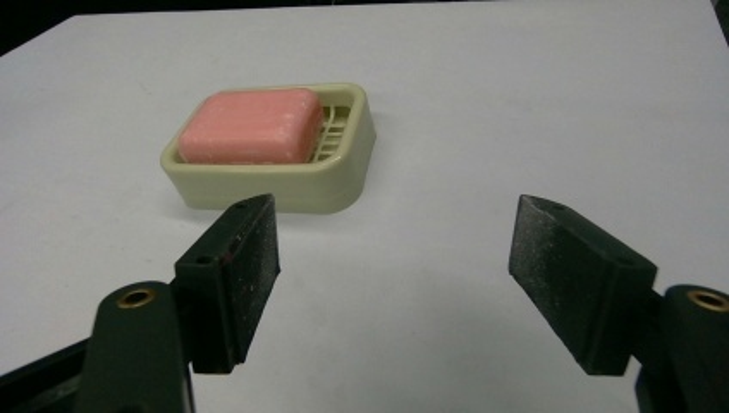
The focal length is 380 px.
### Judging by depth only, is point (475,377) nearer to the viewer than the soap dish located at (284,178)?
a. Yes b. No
a. Yes

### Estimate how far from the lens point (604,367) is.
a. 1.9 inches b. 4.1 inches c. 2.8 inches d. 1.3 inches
c. 2.8 inches

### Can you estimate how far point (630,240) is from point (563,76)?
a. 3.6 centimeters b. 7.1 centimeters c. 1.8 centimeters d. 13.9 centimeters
d. 13.9 centimeters

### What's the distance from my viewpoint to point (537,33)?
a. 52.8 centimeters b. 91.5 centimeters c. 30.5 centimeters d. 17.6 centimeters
c. 30.5 centimeters

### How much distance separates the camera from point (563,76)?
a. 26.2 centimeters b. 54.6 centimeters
a. 26.2 centimeters

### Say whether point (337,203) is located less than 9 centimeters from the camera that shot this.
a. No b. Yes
a. No

